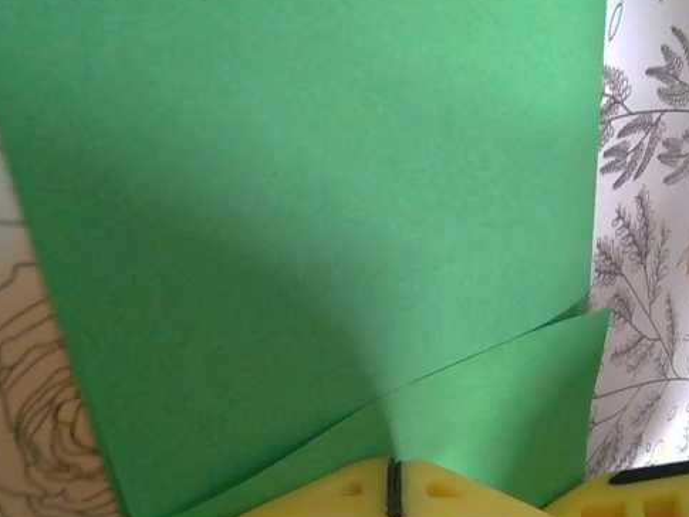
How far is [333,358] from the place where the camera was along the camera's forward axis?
0.266ft

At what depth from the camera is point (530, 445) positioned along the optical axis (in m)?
0.118

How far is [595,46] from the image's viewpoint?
0.105m

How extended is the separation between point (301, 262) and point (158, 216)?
2.0cm

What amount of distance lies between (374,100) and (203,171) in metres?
0.026

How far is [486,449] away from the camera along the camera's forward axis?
0.108 m

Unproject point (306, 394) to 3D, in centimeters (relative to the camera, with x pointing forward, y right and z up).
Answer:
(8.0, -0.5, -2.0)

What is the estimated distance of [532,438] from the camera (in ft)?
0.386

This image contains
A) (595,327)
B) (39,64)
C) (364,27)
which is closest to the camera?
(39,64)

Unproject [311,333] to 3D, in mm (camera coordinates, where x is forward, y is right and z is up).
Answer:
(78, -5, -11)

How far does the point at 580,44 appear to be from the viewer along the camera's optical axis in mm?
102

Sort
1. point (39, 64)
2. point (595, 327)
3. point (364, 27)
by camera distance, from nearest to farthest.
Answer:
point (39, 64) < point (364, 27) < point (595, 327)

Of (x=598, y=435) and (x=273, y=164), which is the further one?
(x=598, y=435)

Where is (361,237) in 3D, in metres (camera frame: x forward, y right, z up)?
(0.080, 0.003, 0.003)

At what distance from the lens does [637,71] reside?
0.117m

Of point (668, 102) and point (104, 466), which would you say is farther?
point (668, 102)

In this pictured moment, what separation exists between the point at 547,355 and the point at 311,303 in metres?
0.063

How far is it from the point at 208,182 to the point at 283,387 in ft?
0.098

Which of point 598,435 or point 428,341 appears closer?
point 428,341

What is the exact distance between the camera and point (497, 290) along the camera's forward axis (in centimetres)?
10.1

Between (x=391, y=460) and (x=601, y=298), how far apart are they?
0.070m

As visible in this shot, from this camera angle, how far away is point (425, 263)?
89 millimetres

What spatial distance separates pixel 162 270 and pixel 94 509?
2.9cm
